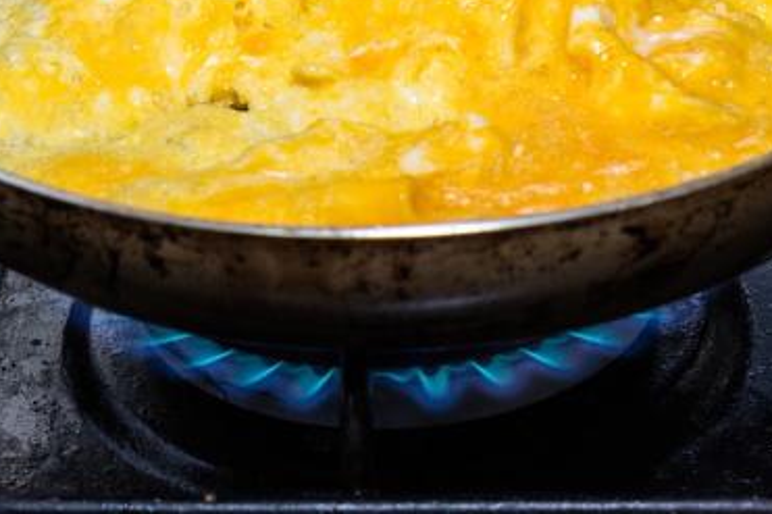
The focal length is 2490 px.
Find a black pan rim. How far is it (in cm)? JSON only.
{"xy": [469, 223], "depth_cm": 42.2}
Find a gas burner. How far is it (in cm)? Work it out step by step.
Location: (408, 394)
Edge pixels: (84, 406), (739, 375)
Span in pixels = sqrt((739 - 84)**2 + (406 - 375)**2) = 656 px
Physical span ~ 13.3 cm
Distance = focal length * physical span / span in pixels = 2490 * 13.3 / 656 = 50.5 cm
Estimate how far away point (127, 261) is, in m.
0.435
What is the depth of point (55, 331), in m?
0.527
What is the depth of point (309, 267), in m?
0.427
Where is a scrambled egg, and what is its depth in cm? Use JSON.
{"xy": [415, 36], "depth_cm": 52.5}
